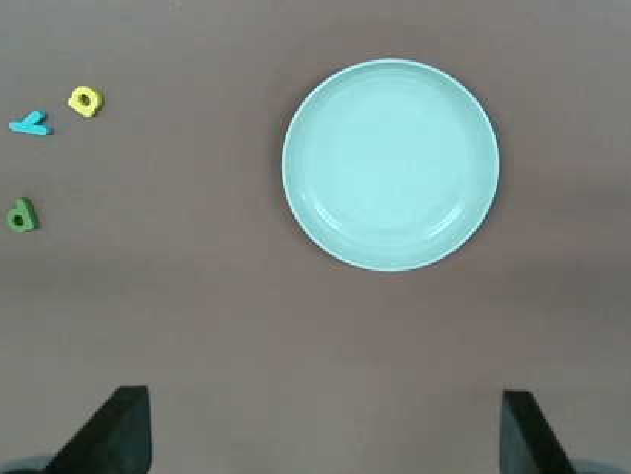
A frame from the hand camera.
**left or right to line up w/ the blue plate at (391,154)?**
right

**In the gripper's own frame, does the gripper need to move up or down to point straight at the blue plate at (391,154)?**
up

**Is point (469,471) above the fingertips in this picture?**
no

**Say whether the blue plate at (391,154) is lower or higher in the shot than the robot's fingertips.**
higher

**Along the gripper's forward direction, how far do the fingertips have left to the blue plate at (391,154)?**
approximately 40.6 cm

